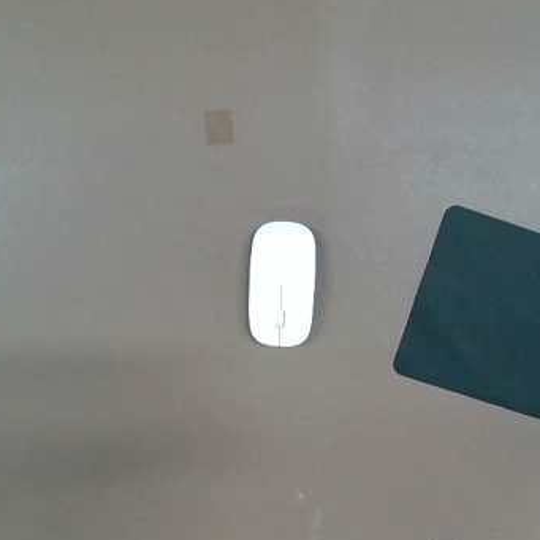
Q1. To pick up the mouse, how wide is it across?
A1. 2.3 inches

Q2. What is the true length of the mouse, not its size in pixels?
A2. 4.4 inches

